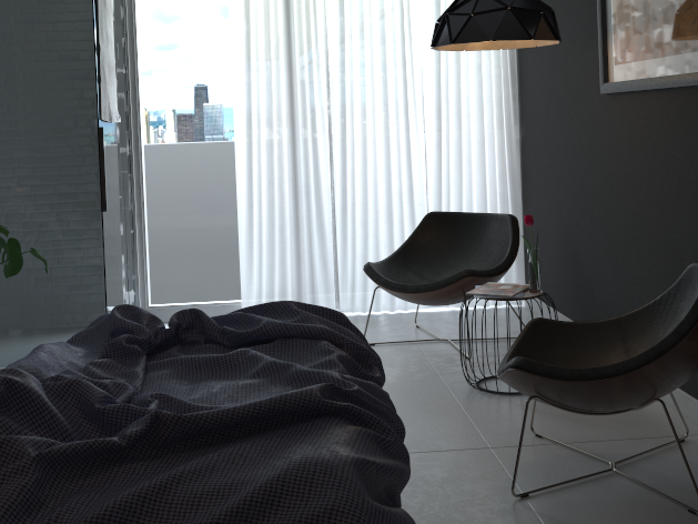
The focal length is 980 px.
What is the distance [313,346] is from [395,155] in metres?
3.45

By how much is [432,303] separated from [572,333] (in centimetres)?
153

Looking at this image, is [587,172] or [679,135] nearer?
[679,135]

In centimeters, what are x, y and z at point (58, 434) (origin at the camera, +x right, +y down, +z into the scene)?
(-69, 41, 238)

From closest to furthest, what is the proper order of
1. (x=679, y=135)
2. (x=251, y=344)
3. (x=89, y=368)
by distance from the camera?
(x=89, y=368) < (x=251, y=344) < (x=679, y=135)

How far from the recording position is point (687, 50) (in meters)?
3.77

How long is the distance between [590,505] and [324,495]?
4.66 ft

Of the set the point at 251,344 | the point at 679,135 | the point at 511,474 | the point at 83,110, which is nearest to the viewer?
the point at 251,344

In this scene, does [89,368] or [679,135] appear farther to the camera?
[679,135]

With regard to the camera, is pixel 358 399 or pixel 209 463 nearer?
pixel 209 463

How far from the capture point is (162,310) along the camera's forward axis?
20.8 feet

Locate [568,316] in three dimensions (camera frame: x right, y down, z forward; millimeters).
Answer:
(1230, 302, 5581)

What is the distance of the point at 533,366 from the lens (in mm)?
3208

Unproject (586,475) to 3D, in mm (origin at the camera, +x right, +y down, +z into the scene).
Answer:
(808, 721, 3455)

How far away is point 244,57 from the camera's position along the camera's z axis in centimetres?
612

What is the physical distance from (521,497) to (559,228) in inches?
102

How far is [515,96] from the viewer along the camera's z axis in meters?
6.29

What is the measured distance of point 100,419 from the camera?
247cm

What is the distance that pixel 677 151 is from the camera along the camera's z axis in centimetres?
395

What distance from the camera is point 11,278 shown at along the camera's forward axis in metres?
5.06

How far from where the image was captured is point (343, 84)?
613cm

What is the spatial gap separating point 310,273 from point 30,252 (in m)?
2.07

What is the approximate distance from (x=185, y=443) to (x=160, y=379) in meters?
0.58
